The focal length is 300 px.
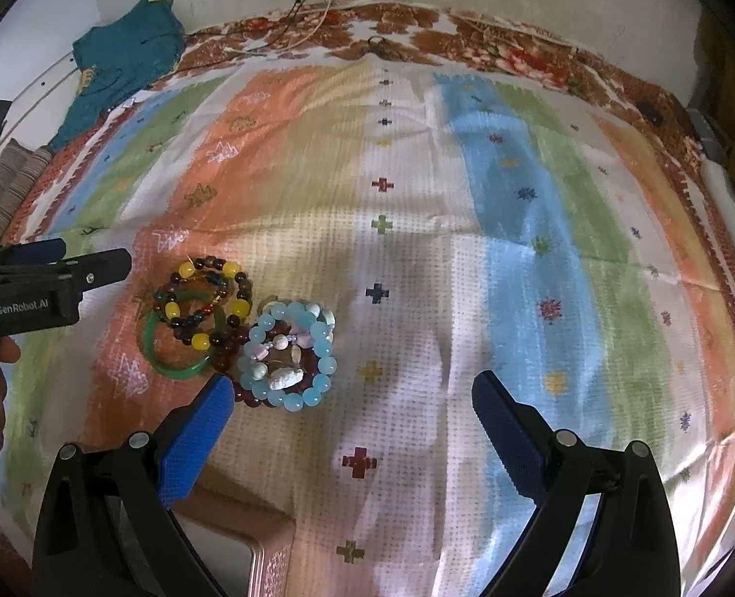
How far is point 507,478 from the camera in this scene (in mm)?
153

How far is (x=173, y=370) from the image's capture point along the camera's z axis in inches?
7.21

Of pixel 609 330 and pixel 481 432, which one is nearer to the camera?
pixel 481 432

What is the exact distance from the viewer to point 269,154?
0.937ft

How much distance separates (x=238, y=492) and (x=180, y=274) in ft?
0.562

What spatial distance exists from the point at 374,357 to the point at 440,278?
0.073 metres

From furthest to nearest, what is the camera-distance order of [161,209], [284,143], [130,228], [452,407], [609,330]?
[284,143]
[161,209]
[130,228]
[609,330]
[452,407]

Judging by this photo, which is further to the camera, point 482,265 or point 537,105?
point 537,105

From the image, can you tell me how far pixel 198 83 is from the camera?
411 mm

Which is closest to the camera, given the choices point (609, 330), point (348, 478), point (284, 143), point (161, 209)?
point (348, 478)

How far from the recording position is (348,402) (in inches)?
6.99

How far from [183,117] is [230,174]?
218 mm

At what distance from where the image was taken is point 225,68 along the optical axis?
0.431 meters

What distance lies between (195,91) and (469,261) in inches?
22.04

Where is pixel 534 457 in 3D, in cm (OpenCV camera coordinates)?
(4.6, 4.3, 6.5)

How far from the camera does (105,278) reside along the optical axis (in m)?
0.111

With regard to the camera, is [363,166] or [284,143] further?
[284,143]

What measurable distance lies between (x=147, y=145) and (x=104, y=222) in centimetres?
15.8

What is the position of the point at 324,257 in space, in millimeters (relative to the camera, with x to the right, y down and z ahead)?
(-32, -31, 226)

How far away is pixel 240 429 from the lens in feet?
0.559

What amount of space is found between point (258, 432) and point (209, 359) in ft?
0.207

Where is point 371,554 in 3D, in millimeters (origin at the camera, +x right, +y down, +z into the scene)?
(4, 147, 126)

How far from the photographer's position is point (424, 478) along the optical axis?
6.05 inches
